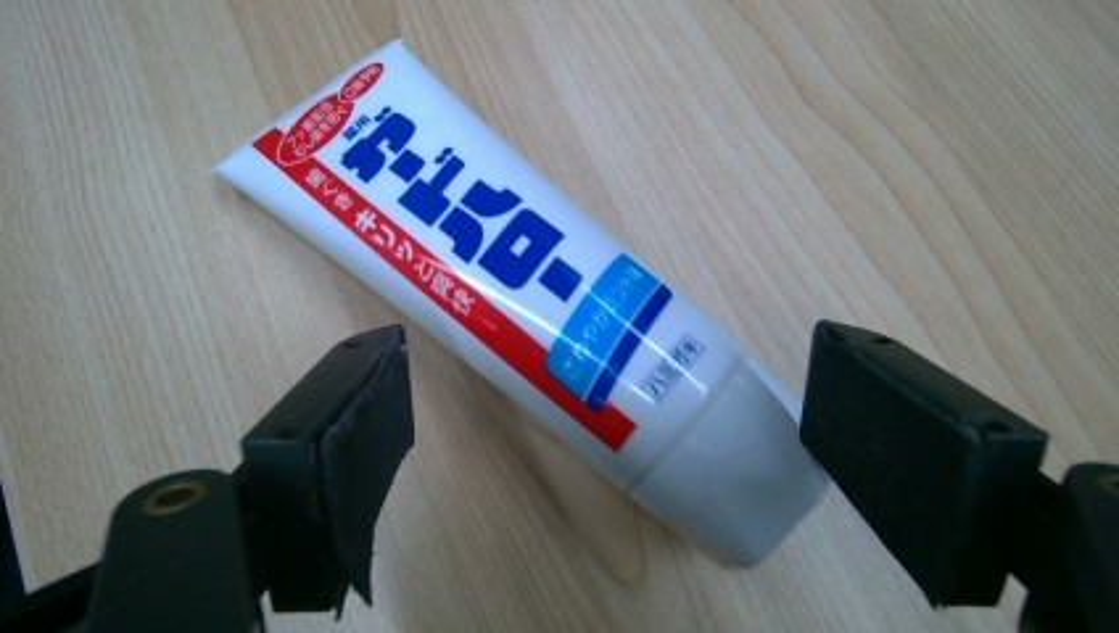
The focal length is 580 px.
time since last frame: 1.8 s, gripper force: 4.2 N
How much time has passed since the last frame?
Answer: 1.8 s
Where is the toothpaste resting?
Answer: The toothpaste is lying on a wooden surface.
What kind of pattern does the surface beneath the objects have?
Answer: Light wood grain
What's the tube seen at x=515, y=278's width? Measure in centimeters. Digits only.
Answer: 3.9
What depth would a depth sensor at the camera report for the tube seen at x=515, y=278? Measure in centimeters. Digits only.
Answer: 11.6
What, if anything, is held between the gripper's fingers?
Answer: Nothing
